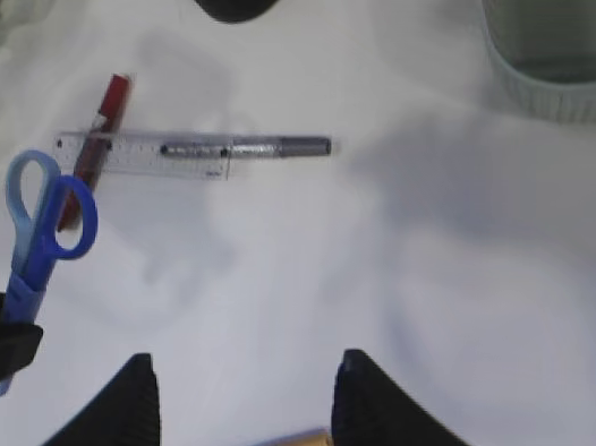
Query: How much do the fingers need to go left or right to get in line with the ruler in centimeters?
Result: left: 7.4 cm
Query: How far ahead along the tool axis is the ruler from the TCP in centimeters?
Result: 31.7 cm
